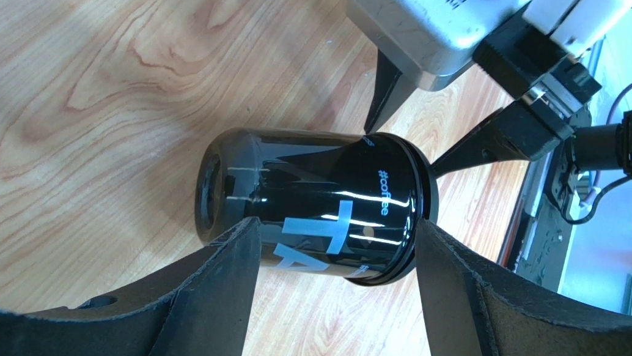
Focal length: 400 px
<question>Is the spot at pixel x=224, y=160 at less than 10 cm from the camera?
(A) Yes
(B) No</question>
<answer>B</answer>
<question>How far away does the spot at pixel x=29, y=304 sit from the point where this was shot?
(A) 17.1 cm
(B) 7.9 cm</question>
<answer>A</answer>
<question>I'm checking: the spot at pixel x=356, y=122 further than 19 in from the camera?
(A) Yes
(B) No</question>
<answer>B</answer>
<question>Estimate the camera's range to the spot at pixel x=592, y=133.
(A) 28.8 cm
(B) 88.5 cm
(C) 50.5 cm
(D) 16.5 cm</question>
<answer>C</answer>
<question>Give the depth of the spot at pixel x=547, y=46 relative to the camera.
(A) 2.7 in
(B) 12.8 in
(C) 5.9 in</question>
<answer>C</answer>
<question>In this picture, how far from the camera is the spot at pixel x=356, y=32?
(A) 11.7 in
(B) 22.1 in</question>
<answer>A</answer>
